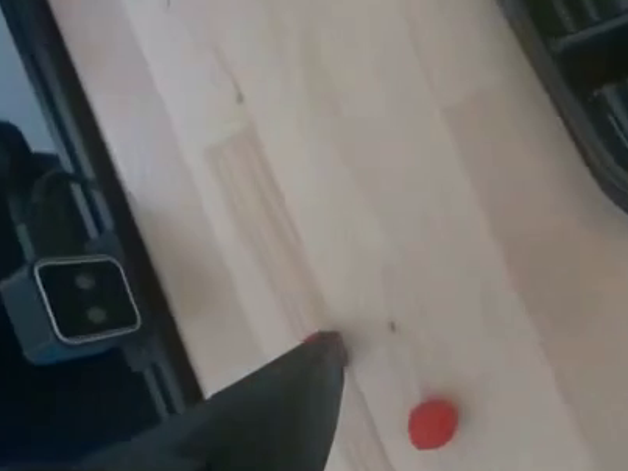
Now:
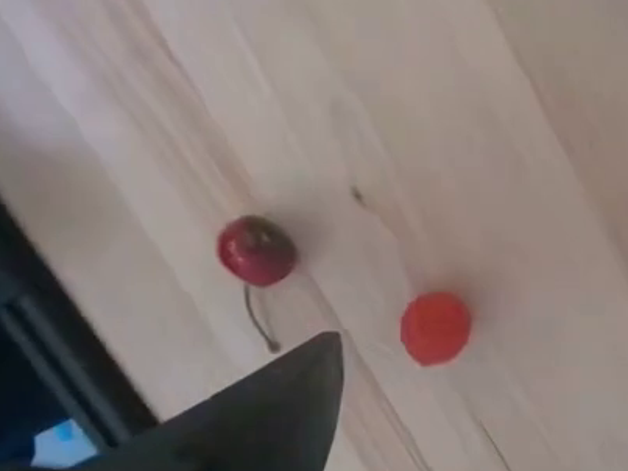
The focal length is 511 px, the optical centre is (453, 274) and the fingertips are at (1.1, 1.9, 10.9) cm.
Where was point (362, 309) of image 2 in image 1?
[385, 403]
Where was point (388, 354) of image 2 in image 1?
[397, 438]
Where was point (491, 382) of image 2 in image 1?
[466, 467]
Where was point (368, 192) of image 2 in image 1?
[400, 326]
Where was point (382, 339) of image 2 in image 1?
[395, 426]
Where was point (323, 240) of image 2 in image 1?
[366, 351]
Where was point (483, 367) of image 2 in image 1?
[463, 456]
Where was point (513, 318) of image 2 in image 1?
[487, 424]
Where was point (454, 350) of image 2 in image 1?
[443, 440]
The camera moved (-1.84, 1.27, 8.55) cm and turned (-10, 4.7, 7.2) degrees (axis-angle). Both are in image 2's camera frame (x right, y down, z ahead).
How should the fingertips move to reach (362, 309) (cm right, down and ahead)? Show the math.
Match in image 1: (385, 403)
Lens distortion: small
Without the rotation = (385, 403) rotated by (10, -4.7, -7.2) degrees = (355, 322)
Parallax in y = 322 − 309 = 13 px
Pixels from centre = 322 − 274 = 48 px
Depth = (focal length × move down − pixels from centre × move ahead) / parallax = (511 × 1.27 − 48 × 8.55) / 13 = (648.97 − 410.4) / 13 = 238.57 / 13 = 18.4 cm
Right of the camera = (x − centre x) × depth / focal length = (362 − 453) × 18.4 / 511 = -3.3 cm
Down from the camera = (y − centre y) × depth / focal length = (309 − 274) × 18.4 / 511 = 1.3 cm
From the fingertips = (right, down, depth) − fingertips = (-3.3, 1.3, 18.4) − (1.1, 1.9, 10.9) = (-4.4, -0.6, 7.5) cm
Between the fingers? no
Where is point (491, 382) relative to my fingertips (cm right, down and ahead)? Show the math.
Match in image 1: (466, 467)
Lens distortion: small
Without the rotation = (466, 467) rotated by (10, -4.7, -7.2) degrees = (442, 370)
Parallax in x = 442 − 491 = -49 px
Pixels from centre = 442 − 453 = -11 px
Depth = (focal length × move right − pixels from centre × move ahead) / parallax = (511 × (-1.84) − (-11) × 8.55) / (-49) = (-940.24 − (-94.05)) / (-49) = -846.19 / (-49) = 17.3 cm
Right of the camera = (x − centre x) × depth / focal length = (491 − 453) × 17.3 / 511 = 1.3 cm
Down from the camera = (y − centre y) × depth / focal length = (382 − 274) × 17.3 / 511 = 3.7 cm
From the fingertips = (right, down, depth) − fingertips = (1.3, 3.7, 17.3) − (1.1, 1.9, 10.9) = (0.2, 1.8, 6.4) cm
Between the fingers? no
